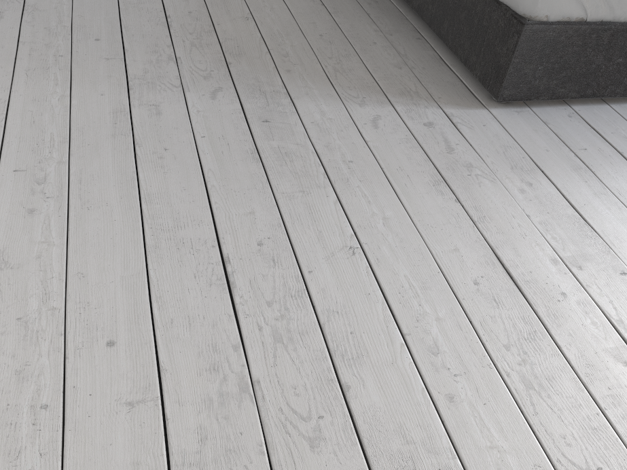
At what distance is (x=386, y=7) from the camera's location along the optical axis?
2.76 m

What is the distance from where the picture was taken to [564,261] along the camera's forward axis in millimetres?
1573

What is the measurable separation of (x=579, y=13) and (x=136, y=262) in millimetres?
1607

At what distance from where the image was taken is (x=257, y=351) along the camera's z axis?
1.25m

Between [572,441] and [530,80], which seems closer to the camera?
[572,441]

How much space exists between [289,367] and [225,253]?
355 mm

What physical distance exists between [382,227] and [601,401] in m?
0.65

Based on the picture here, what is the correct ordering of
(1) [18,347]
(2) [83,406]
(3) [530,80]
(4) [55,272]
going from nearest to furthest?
(2) [83,406]
(1) [18,347]
(4) [55,272]
(3) [530,80]

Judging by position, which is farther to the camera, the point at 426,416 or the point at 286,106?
the point at 286,106

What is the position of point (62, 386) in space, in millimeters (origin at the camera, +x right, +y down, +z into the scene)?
(-473, 287, 1137)

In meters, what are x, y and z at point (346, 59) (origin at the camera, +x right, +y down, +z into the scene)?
(0.12, -0.67, 2.30)

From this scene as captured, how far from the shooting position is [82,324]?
1.25 metres

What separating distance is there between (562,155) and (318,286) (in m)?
1.05

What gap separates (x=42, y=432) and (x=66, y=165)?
2.63ft

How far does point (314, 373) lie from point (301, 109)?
104cm

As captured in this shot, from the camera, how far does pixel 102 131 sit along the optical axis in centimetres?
177

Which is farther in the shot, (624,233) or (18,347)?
(624,233)

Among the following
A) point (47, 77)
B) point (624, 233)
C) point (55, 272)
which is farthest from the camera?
point (47, 77)

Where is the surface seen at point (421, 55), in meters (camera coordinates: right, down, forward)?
(0.43, -0.72, 2.41)

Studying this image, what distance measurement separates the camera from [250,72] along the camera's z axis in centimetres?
214

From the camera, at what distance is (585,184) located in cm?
186

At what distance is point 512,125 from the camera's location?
2.07m

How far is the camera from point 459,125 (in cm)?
203
